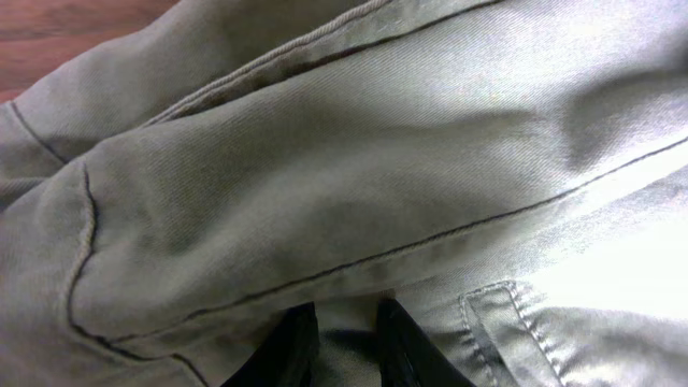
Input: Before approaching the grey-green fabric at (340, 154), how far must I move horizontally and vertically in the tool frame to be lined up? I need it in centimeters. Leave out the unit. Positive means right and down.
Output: (-0.1, -4.3)
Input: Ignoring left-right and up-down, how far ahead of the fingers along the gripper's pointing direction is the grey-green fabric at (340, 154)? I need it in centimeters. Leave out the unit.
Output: 1.2
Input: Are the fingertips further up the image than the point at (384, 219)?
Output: no
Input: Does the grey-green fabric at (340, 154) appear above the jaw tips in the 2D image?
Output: yes
